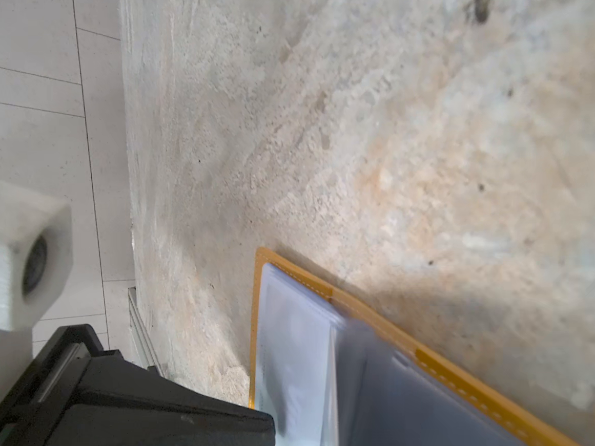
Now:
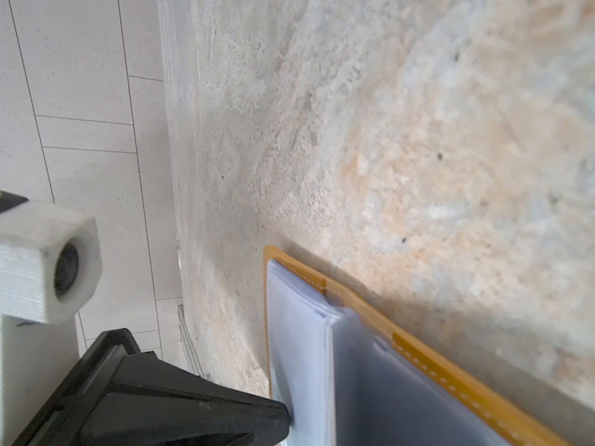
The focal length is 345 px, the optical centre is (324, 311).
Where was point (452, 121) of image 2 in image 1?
[499, 155]
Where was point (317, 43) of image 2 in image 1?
[338, 42]
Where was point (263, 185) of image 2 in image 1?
[255, 178]
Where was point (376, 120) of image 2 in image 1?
[407, 137]
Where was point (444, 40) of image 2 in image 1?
[497, 73]
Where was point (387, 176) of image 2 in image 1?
[415, 196]
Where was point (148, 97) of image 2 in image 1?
[100, 56]
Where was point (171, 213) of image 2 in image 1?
[124, 188]
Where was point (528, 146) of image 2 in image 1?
[583, 195]
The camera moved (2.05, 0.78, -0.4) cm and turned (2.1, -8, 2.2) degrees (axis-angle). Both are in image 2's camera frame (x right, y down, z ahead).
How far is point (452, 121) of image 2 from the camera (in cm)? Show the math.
In image 1: (499, 155)
Lens distortion: small, but non-square pixels can throw off triangulation
Depth by eye ~ 7.8 cm
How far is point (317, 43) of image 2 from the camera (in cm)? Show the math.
In image 1: (338, 42)
Lens distortion: small, but non-square pixels can throw off triangulation
Depth by eye ~ 12.4 cm
